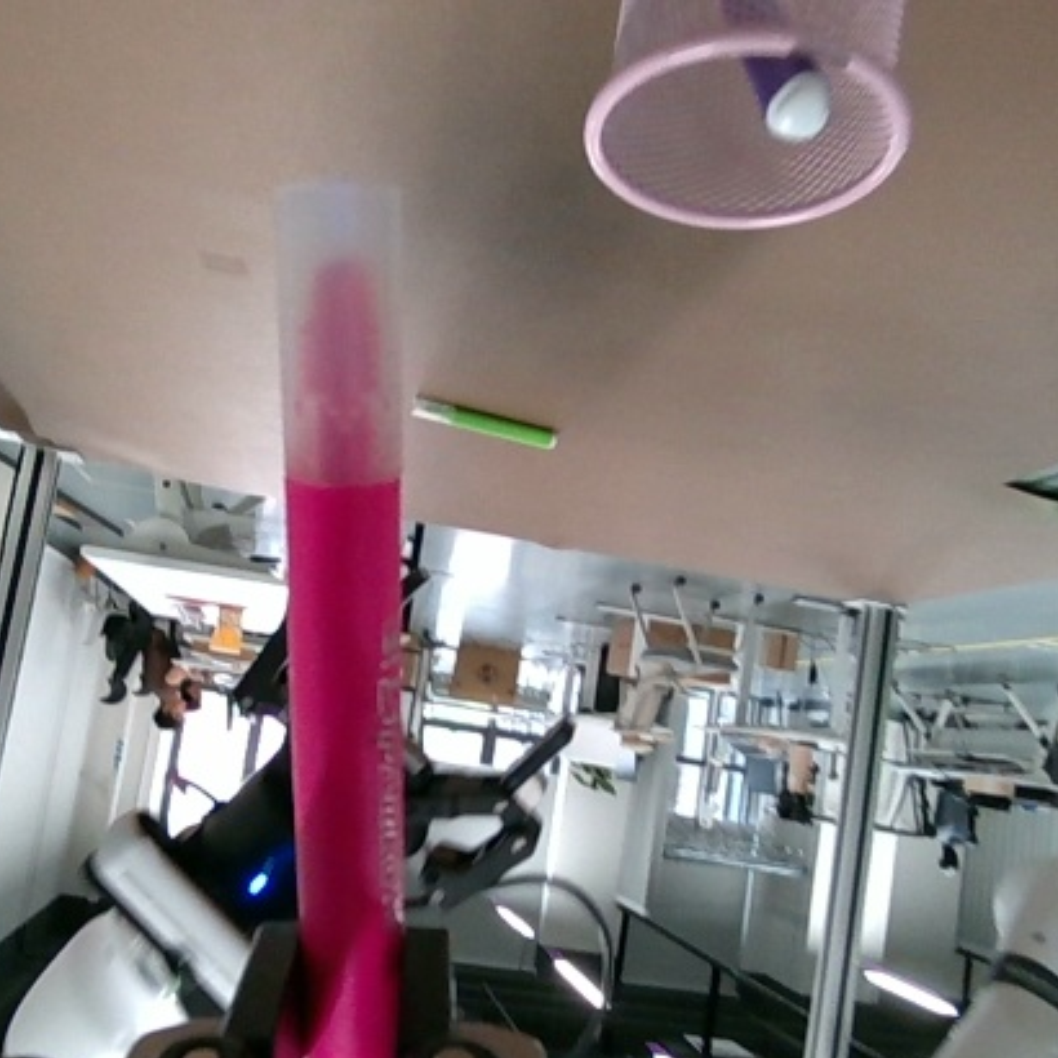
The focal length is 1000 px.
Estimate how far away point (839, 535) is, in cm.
107.0
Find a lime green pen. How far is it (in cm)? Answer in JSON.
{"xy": [483, 421], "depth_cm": 85.8}
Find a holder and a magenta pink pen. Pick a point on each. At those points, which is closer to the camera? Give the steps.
Holder: pixel (677, 161), depth: about 31.3 cm
Magenta pink pen: pixel (341, 646), depth: about 12.7 cm
Depths: 12.7 < 31.3
Answer: magenta pink pen
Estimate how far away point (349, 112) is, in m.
0.458
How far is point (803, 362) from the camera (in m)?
0.649
